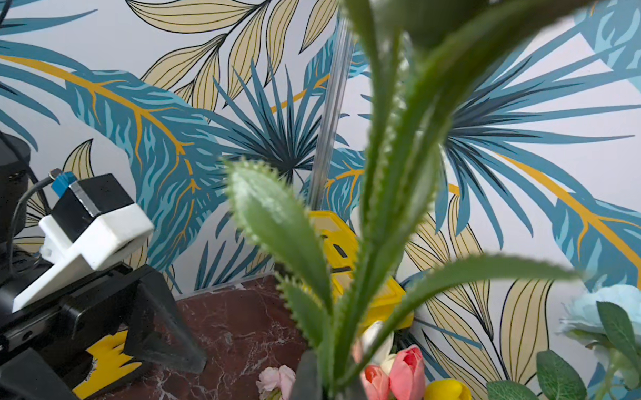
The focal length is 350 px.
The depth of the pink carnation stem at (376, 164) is 84 mm.
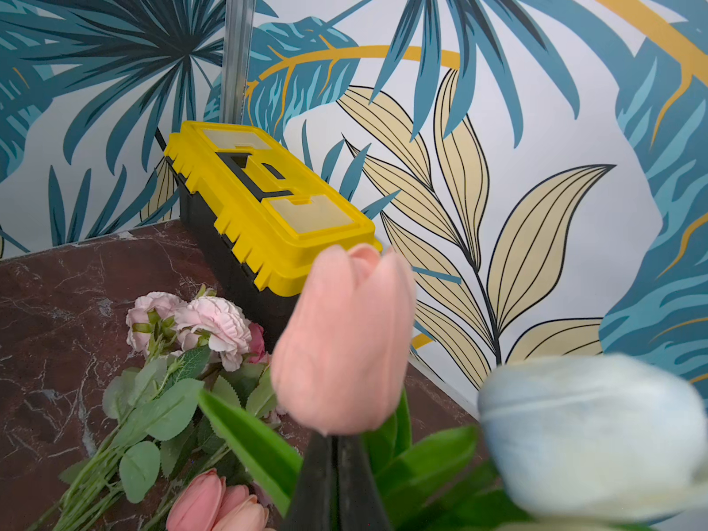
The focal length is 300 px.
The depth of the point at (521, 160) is 371 mm.
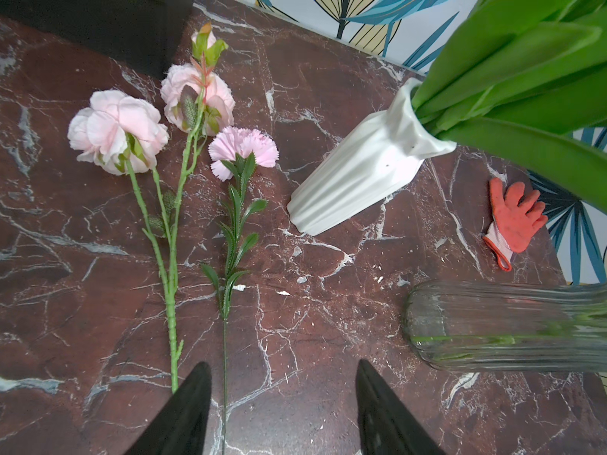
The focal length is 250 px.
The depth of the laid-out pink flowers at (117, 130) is 204 mm.
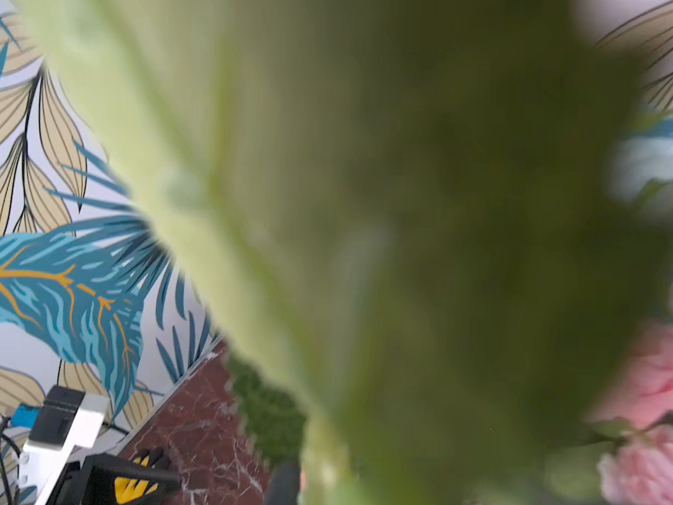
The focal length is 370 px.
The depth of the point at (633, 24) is 410 mm.
